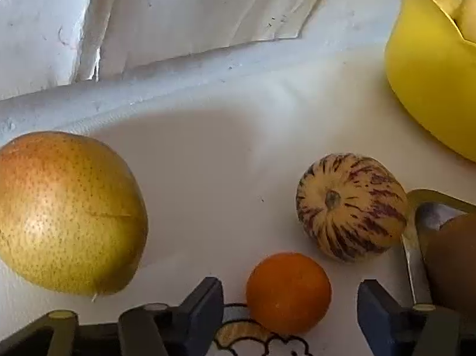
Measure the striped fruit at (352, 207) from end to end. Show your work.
Actual size ≈ 5.1 cm
Edge pixels: (316, 161), (386, 250)
Size in pixels = √((386 - 316)² + (250 - 161)²) = 113 px
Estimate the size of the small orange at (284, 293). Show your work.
Actual size ≈ 3.3 cm
Edge pixels: (246, 293), (331, 293)
Size in pixels = 331 - 246 = 85 px
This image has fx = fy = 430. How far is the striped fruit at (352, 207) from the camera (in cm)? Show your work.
Distance from the camera = focal length · actual size / size in pixels = 430 · 5.1 / 113 = 19.4 cm
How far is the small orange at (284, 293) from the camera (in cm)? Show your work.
Distance from the camera = focal length · actual size / size in pixels = 430 · 3.3 / 85 = 16.7 cm
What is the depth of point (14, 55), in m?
0.132
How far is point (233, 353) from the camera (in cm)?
15.5
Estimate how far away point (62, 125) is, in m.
0.187
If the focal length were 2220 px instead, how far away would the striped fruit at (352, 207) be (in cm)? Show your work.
Distance from the camera = focal length · actual size / size in pixels = 2220 · 5.1 / 113 = 100.2 cm
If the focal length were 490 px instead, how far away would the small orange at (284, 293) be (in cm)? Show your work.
Distance from the camera = focal length · actual size / size in pixels = 490 · 3.3 / 85 = 19.0 cm
